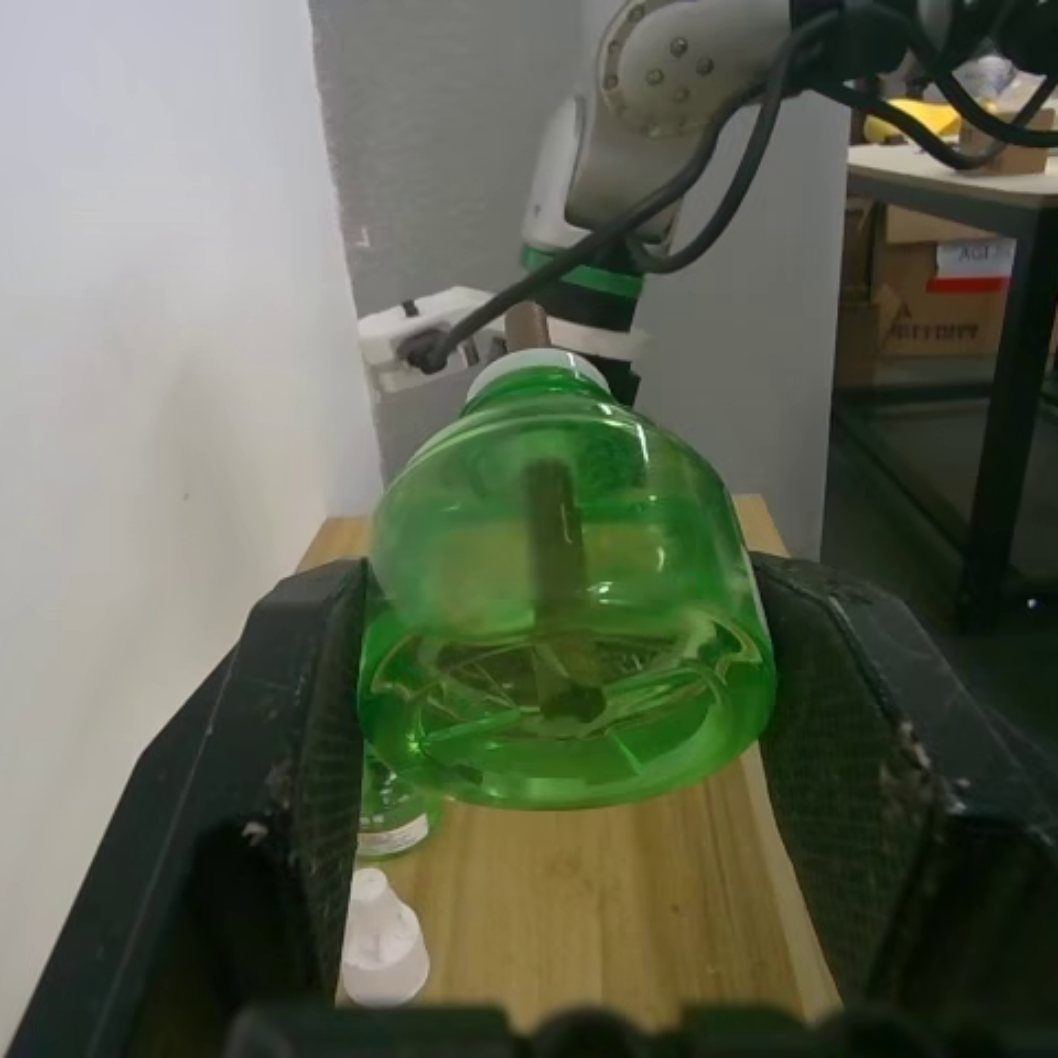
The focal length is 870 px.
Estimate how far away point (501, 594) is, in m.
0.081
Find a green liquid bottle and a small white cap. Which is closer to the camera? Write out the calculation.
Green liquid bottle: pixel (569, 655), depth ≈ 8.0 cm
Small white cap: pixel (384, 946), depth ≈ 26.4 cm
Comparison: 8.0 < 26.4
Closer: green liquid bottle
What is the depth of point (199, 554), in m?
0.413
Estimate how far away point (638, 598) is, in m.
0.078
